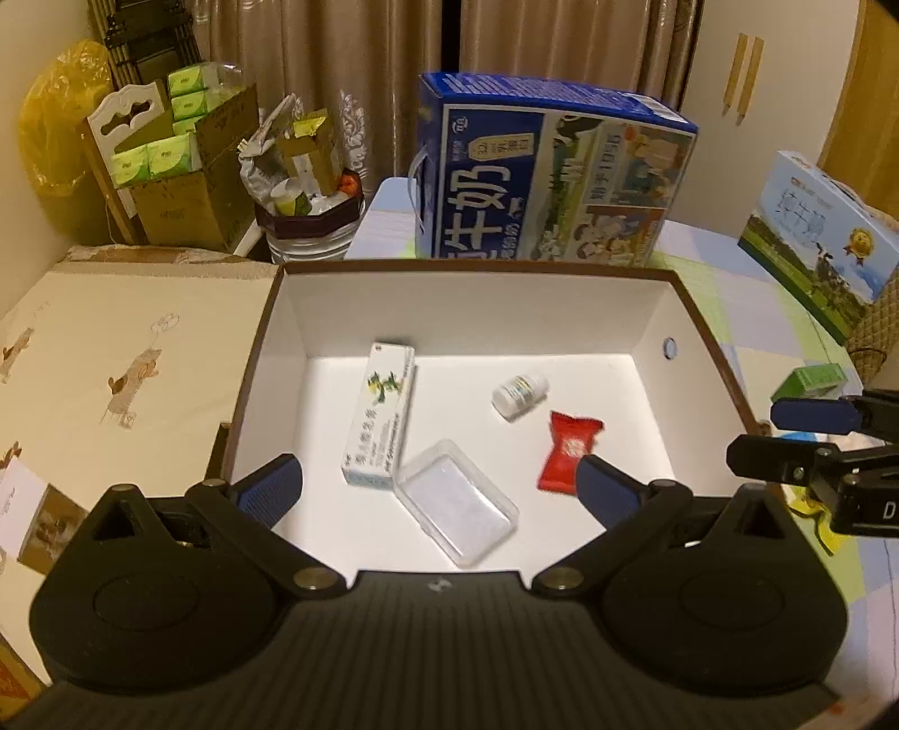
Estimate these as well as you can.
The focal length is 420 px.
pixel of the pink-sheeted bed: No pink-sheeted bed in this image.
red wrapped candy pixel: (568, 450)
pixel of the small white bottle: (520, 395)
the long white medicine carton - width: 4.2 cm.
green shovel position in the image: No green shovel visible.
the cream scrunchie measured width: Cream scrunchie not found.
